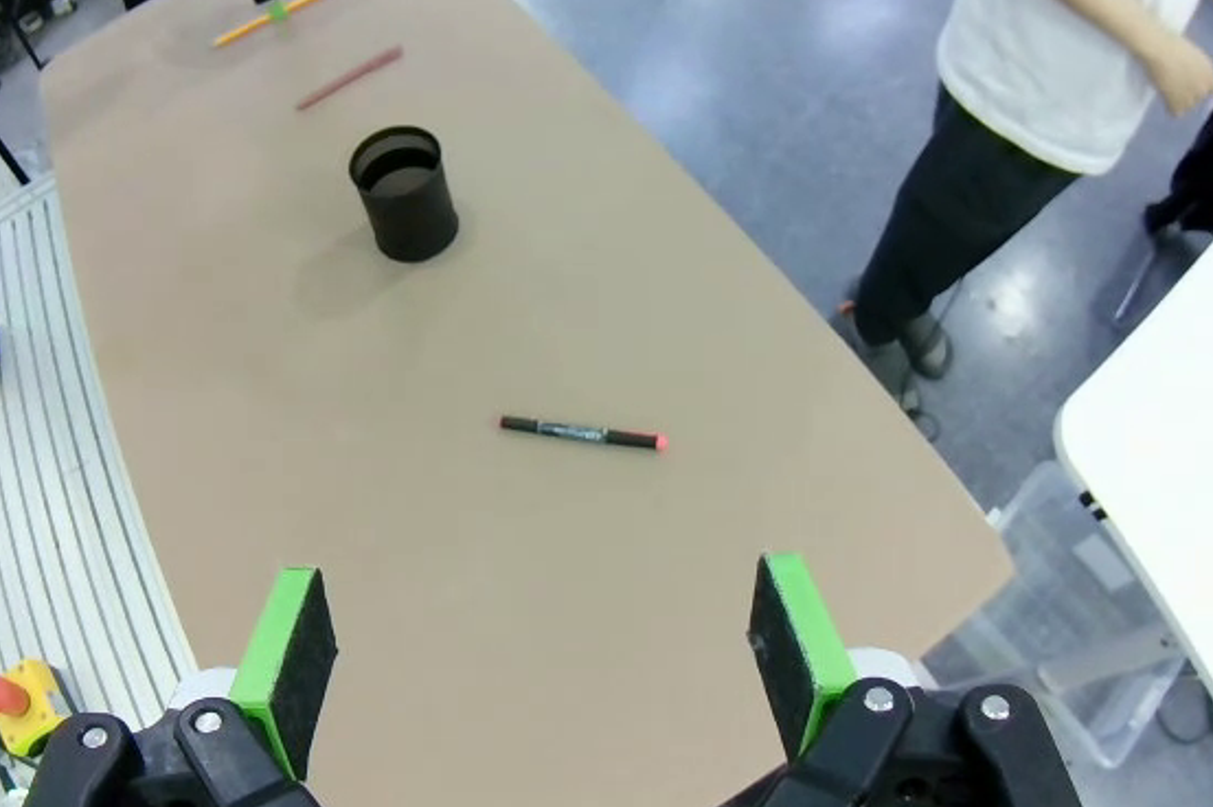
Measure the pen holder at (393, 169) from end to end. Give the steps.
Real size ≈ 12.3 cm
Edges: (382, 130), (431, 254)
Size in pixels = sqrt((431 - 382)^2 + (254 - 130)^2) = 133 px
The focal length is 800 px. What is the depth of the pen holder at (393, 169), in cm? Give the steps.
Depth = focal length * real size / size in pixels = 800 * 12.3 / 133 = 74.0 cm
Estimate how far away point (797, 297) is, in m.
0.681
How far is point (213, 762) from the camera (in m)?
0.085
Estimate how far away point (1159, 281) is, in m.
1.674
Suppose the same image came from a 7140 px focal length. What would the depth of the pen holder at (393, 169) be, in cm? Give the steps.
Depth = focal length * real size / size in pixels = 7140 * 12.3 / 133 = 660.3 cm
